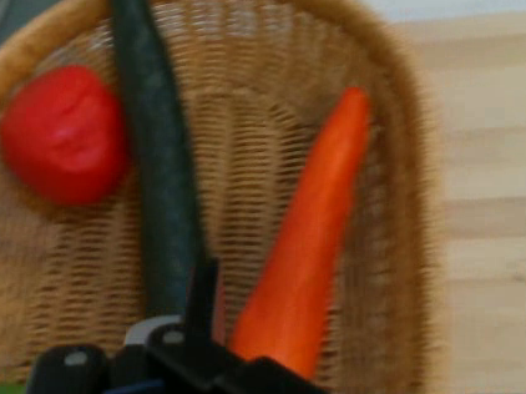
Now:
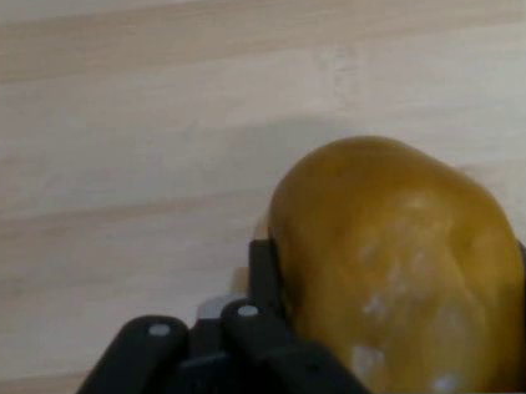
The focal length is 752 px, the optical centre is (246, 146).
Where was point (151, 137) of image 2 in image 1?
[515, 97]
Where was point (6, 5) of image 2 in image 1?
[426, 33]
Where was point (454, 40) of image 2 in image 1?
out of view
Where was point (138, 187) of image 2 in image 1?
[512, 119]
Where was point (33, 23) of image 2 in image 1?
[442, 42]
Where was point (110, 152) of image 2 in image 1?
[494, 103]
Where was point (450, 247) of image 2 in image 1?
out of view
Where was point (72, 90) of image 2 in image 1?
[469, 73]
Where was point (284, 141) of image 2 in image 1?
out of view
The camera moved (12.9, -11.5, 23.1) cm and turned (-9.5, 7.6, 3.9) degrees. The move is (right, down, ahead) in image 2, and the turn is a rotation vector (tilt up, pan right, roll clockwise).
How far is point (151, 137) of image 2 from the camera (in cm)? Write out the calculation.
Same point in image 1: (515, 97)
Lens distortion: small
Without the rotation = (515, 97) rotated by (9.5, -7.6, -3.9) degrees = (404, -41)
Parallax in x = 404 − 151 = 253 px
Pixels from centre = 404 − 246 = 158 px
Depth = (focal length × move right − pixels from centre × move ahead) / parallax = (752 × 12.9 − 158 × 23.1) / 253 = (9700.8 − 3649.8) / 253 = 6051 / 253 = 23.9 cm
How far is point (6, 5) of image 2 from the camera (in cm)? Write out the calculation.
Same point in image 1: (426, 33)
Lens distortion: small
Without the rotation = (426, 33) rotated by (9.5, -7.6, -3.9) degrees = (316, -104)
Parallax in x = 316 − 6 = 310 px
Pixels from centre = 316 − 246 = 70 px
Depth = (focal length × move right − pixels from centre × move ahead) / parallax = (752 × 12.9 − 70 × 23.1) / 310 = (9700.8 − 1617) / 310 = 8083.8 / 310 = 26.1 cm
